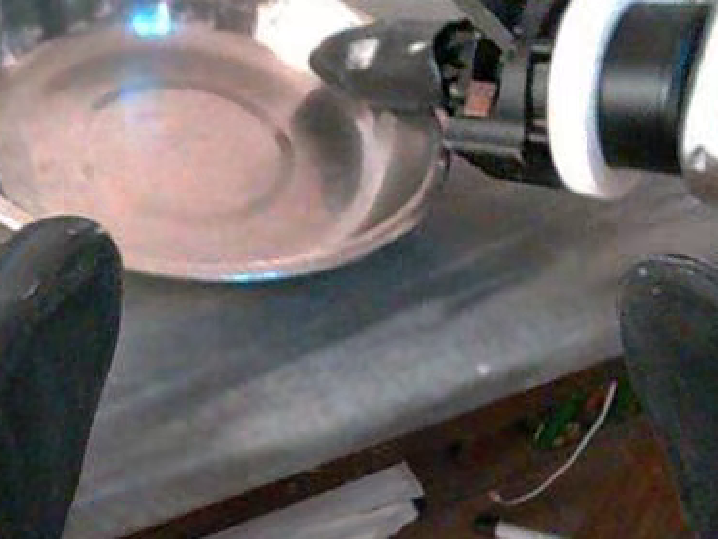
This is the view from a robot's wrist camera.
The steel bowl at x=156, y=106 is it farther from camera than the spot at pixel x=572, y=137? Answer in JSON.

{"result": true}

